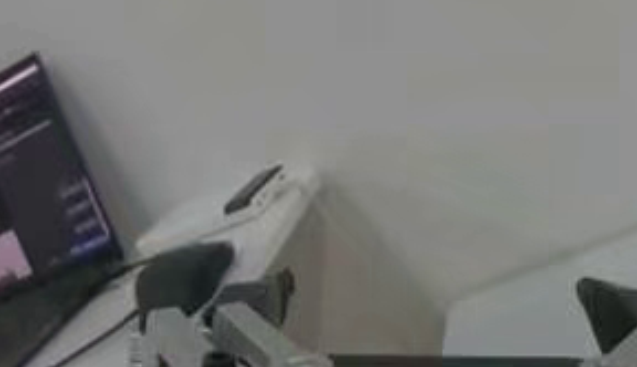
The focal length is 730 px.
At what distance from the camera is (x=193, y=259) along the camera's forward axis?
0.605m

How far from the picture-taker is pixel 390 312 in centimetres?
84.5

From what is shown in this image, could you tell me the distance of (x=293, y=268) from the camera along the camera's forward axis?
85.9cm

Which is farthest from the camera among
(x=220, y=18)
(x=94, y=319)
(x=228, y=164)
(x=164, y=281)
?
(x=228, y=164)

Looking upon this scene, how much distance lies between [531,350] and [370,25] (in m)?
0.347

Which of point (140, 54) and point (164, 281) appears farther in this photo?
point (140, 54)

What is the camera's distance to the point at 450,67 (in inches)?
28.24

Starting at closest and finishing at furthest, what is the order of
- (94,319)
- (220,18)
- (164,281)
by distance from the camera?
1. (164,281)
2. (94,319)
3. (220,18)

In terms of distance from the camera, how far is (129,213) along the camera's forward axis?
888 mm

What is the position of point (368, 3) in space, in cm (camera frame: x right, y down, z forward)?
(5.0, -18.0, 71.6)

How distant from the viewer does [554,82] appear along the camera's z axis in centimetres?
69.3

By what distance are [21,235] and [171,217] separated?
191mm

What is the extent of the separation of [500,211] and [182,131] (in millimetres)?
360

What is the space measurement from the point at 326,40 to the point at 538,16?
0.216 metres

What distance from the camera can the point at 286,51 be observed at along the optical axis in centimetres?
76.0

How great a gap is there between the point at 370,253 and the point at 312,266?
71mm

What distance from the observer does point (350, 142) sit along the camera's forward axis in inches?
30.67

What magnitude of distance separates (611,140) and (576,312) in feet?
0.570

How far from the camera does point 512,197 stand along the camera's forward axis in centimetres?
75.2

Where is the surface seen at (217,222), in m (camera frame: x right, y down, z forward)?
(-0.096, 0.036, 0.740)

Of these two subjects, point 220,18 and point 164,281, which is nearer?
point 164,281

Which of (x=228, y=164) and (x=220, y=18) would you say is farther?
(x=228, y=164)

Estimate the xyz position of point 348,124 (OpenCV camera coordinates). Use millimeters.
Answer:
(33, -63, 773)
